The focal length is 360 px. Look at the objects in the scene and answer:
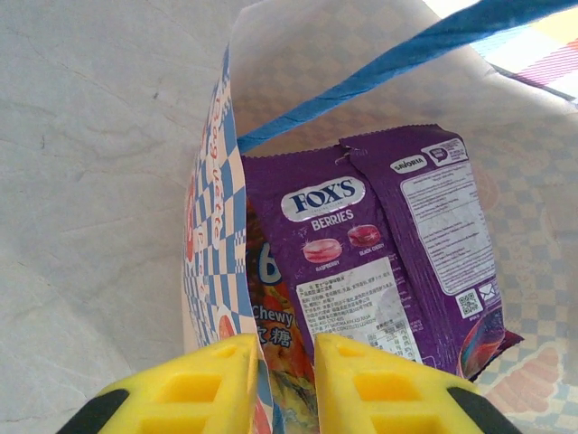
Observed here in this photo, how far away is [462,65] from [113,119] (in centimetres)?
31.1

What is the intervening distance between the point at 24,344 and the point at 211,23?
373 mm

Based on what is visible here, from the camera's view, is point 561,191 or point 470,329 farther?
point 561,191

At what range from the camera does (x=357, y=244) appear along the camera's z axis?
17.4 cm

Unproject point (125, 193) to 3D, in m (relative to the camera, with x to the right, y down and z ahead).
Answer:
(-0.152, -0.024, 0.341)

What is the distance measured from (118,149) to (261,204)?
0.240m

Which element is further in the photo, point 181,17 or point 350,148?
point 181,17

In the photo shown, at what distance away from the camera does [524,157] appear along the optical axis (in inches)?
9.49

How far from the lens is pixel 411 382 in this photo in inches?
2.59

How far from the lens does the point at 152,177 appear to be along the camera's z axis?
0.353 metres

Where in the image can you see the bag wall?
(208,244)

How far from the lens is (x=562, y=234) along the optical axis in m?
0.251

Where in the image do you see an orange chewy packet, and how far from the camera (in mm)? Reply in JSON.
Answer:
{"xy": [280, 334], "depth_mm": 229}

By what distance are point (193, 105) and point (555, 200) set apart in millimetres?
337

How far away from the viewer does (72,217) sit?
319 mm

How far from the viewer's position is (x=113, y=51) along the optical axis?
35.6cm

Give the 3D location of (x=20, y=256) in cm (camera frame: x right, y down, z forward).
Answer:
(-22.4, 3.2, 29.9)

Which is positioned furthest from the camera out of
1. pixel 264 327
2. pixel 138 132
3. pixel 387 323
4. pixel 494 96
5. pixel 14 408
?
pixel 138 132

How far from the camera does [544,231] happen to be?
0.260 metres
